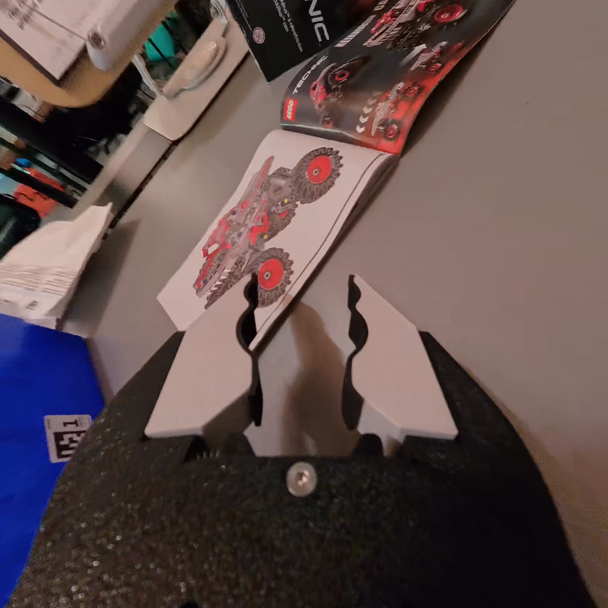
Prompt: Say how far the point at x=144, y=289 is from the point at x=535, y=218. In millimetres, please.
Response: A straight line from the point at x=144, y=289 to the point at x=535, y=218 would be 309mm long.

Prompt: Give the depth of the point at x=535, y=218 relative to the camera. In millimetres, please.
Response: The point at x=535, y=218 sits 123mm from the camera.

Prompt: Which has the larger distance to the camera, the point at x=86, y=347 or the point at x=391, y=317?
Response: Of the point at x=86, y=347 and the point at x=391, y=317, the one farther from the camera is the point at x=86, y=347.

